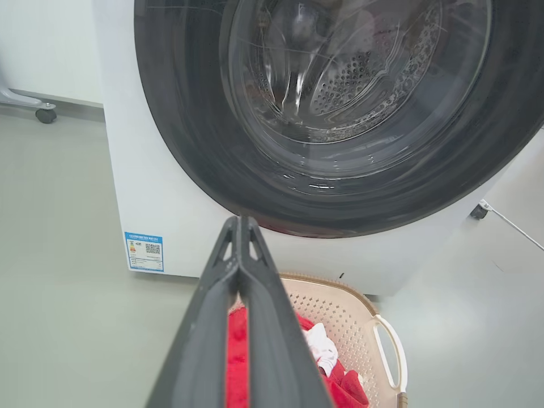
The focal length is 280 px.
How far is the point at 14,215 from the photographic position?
517mm

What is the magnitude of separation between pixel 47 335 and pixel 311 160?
49.4cm

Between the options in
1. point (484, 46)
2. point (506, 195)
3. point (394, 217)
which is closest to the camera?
point (484, 46)

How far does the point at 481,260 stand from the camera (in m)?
0.982

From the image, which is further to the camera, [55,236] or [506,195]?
[506,195]

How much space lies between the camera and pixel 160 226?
17.80 inches

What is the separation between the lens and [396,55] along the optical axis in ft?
1.167

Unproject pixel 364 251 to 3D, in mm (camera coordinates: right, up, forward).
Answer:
(169, -88, 531)

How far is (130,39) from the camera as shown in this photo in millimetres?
282

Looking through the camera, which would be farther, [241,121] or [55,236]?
[55,236]

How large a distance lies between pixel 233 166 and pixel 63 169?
1.920ft

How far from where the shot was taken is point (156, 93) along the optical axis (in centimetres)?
30.5

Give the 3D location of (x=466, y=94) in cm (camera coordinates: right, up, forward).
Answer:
(23.4, 13.3, 36.1)

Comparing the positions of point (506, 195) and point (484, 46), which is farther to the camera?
point (506, 195)

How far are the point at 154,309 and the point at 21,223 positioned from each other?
35.0 centimetres

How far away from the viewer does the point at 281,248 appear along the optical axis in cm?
50.0

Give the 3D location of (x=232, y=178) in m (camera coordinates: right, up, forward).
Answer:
(-0.054, 0.035, 0.377)

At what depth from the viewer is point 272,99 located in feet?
1.213

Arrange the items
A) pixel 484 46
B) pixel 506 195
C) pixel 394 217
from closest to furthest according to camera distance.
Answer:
pixel 484 46, pixel 394 217, pixel 506 195

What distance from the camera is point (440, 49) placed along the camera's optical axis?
352 millimetres

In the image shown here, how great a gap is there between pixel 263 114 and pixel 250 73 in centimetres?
5.3

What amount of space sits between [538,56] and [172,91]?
0.396 metres

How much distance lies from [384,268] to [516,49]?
39.5cm
